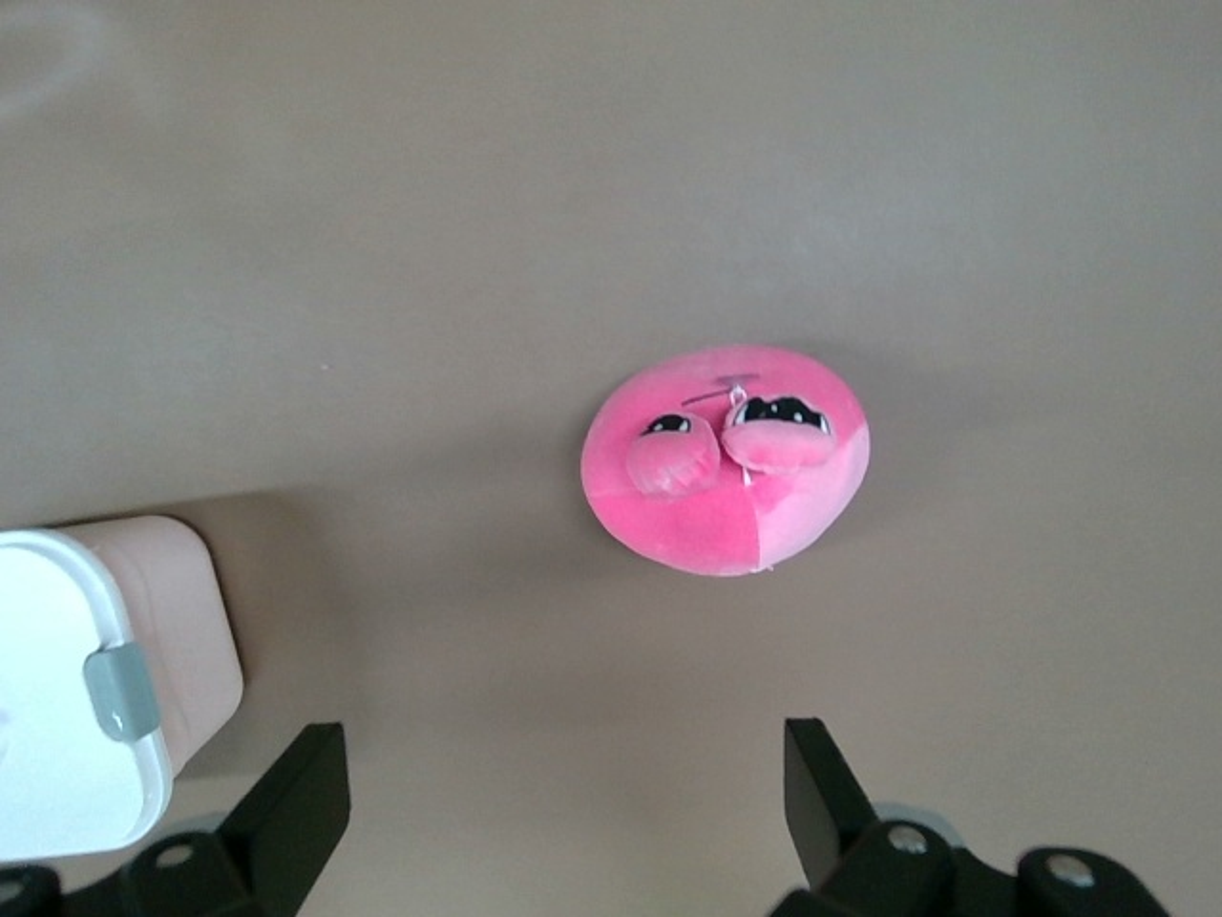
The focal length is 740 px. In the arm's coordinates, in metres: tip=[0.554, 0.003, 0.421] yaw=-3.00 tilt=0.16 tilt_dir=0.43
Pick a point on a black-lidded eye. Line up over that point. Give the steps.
Black-lidded eye: at (673, 421)
Going straight down, the gripper lands at: (659, 501)
Gap right in the image ≈ 0.006 m
Gap up in the image ≈ 0.042 m
Image right, in the arm's axes = (cos(yaw), sin(yaw)) = (cos(-3.00), sin(-3.00)) = (-0.990, -0.141)
Image up, in the arm's axes = (-sin(yaw), cos(yaw)) = (0.141, -0.990)
Move = gap right × image right + gap up × image up = 0.006 × (-0.990, -0.141) + 0.042 × (0.141, -0.990) = (0.000, -0.042) m
Target = tip + move = (0.554, 0.003) + (0.000, -0.042) = (0.554, -0.039) m
Length of the move = √(0.000² + (-0.042)²) = 0.042 m
Lined up to begin with (within 0.02 m)? 0.042 ≥ 0.02, so no
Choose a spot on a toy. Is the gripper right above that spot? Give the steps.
Toy: at (728, 453)
Going straight down, the gripper lands at: (659, 501)
Gap right in the image ≈ 0.037 m
Gap up in the image ≈ 0.023 m
Image right, in the arm's axes = (cos(yaw), sin(yaw)) = (cos(-3.00), sin(-3.00)) = (-0.990, -0.141)
Image up, in the arm's axes = (-sin(yaw), cos(yaw)) = (0.141, -0.990)
Move = gap right × image right + gap up × image up = 0.037 × (-0.990, -0.141) + 0.023 × (0.141, -0.990) = (-0.033, -0.028) m
Target = tip + move = (0.554, 0.003) + (-0.033, -0.028) = (0.521, -0.025) m
Length of the move = √((-0.033)² + (-0.028)²) = 0.043 m
Lined up (within 0.02 m)? 0.043 ≥ 0.02, so no
